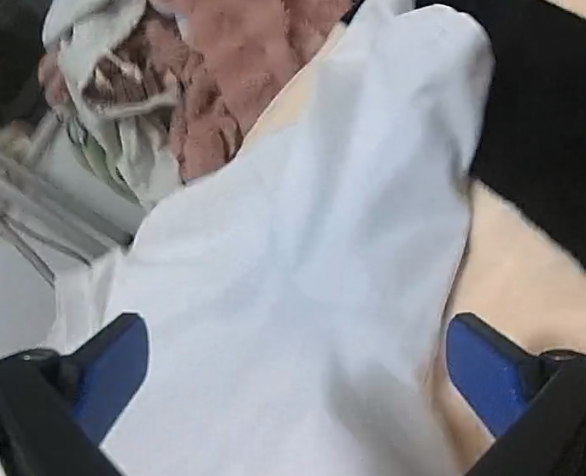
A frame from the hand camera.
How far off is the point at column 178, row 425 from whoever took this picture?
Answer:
0.306 m
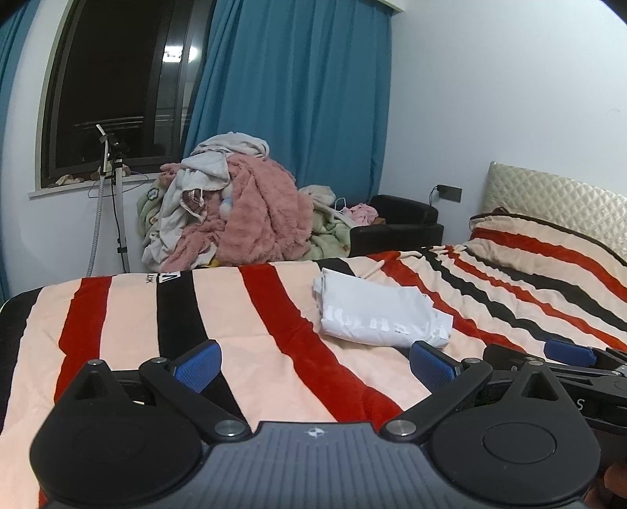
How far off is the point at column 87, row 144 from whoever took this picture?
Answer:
1.254 m
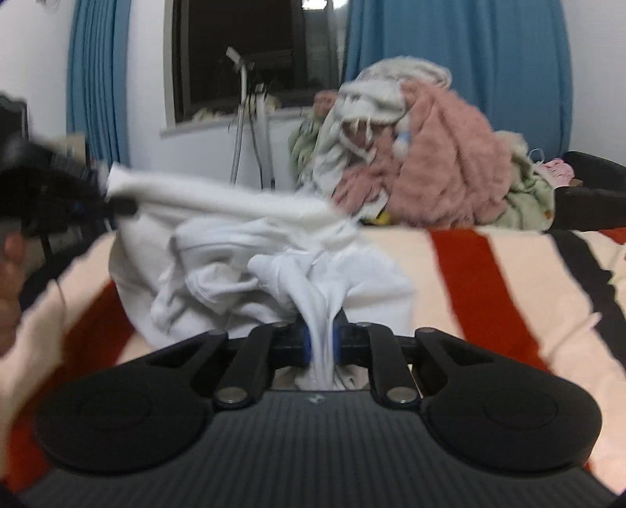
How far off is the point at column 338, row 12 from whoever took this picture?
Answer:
1.228 m
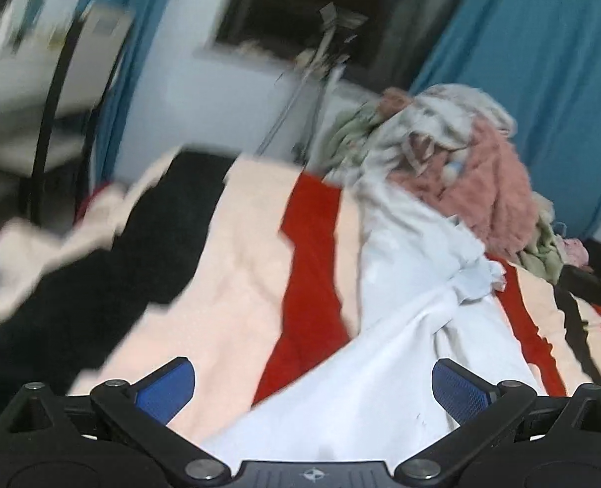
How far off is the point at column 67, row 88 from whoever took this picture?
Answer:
0.886 m
